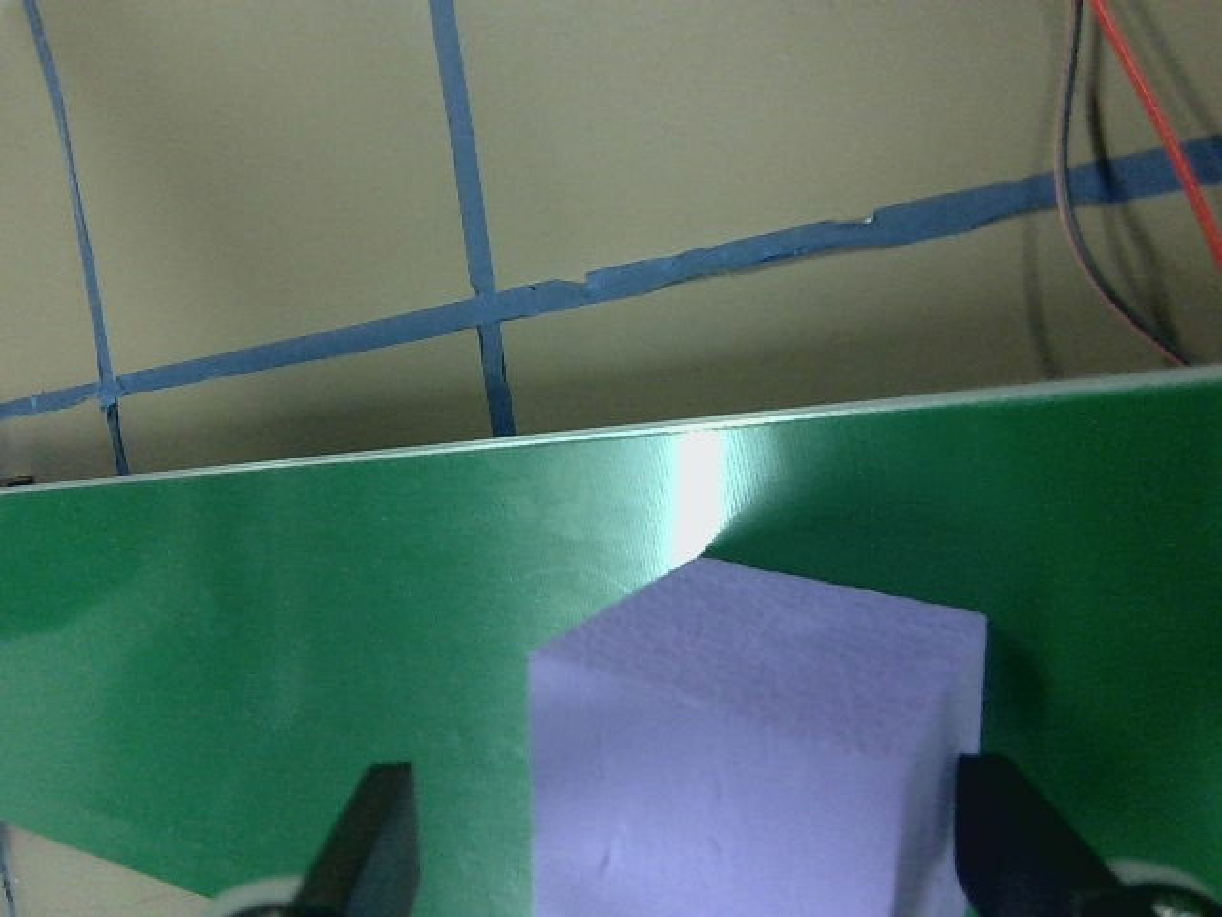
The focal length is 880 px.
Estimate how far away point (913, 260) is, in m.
0.22
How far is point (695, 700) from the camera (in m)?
0.13
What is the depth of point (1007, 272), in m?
0.21
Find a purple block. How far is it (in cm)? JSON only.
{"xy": [764, 747], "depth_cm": 12.6}
